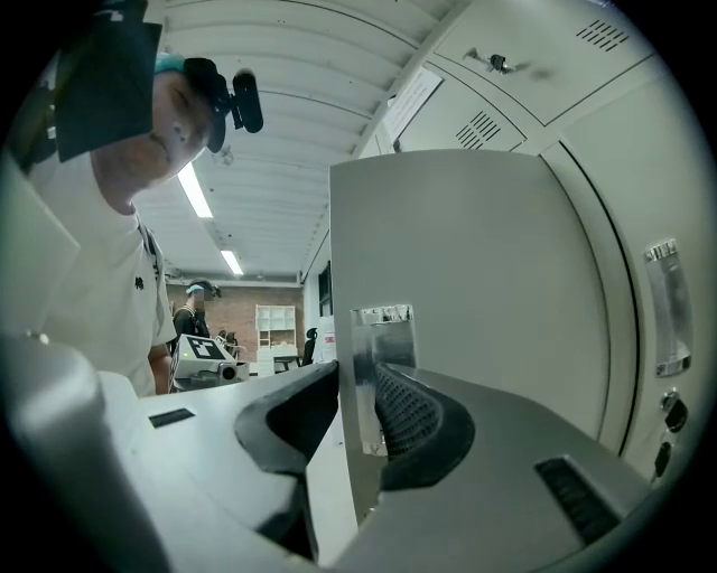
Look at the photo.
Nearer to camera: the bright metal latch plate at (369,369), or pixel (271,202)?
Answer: The bright metal latch plate at (369,369).
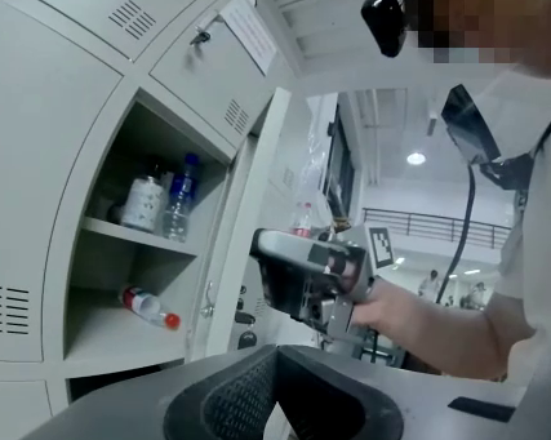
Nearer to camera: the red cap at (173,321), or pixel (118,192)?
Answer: The red cap at (173,321).
